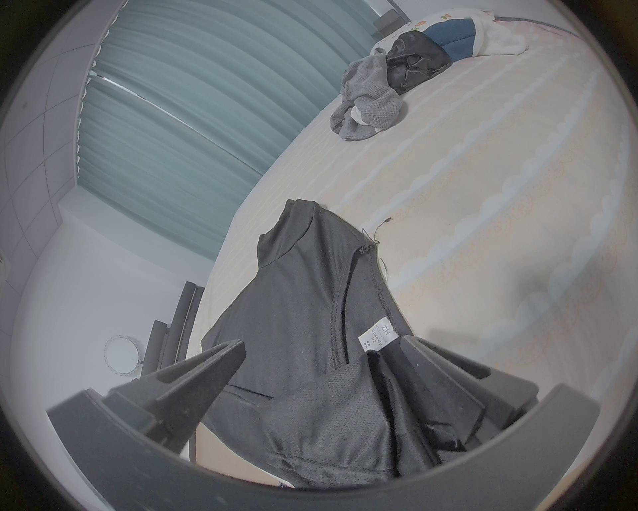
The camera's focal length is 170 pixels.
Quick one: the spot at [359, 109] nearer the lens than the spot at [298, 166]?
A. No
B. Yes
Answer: B. Yes
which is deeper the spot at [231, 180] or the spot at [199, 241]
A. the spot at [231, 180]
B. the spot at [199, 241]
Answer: B. the spot at [199, 241]
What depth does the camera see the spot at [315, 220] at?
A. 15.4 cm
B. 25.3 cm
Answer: B. 25.3 cm
